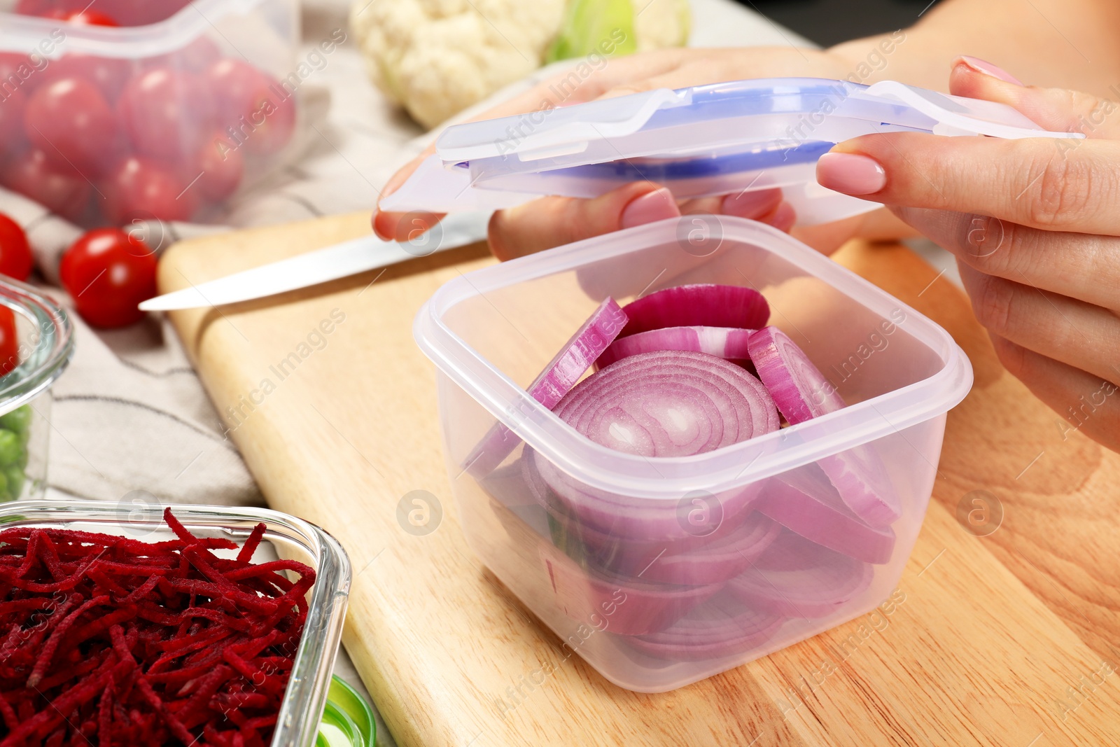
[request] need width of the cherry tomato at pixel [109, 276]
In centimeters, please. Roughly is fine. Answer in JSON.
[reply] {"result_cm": 4}
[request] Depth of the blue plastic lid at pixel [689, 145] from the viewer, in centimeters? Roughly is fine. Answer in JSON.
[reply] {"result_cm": 37}
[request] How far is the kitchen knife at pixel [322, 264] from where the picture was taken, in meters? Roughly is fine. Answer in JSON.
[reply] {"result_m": 0.52}
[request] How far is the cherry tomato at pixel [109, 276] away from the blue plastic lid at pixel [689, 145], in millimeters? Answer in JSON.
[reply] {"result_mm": 276}
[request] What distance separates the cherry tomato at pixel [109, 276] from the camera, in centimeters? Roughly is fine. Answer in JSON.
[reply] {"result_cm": 54}
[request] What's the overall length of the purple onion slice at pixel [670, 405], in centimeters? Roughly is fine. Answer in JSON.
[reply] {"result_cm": 6}
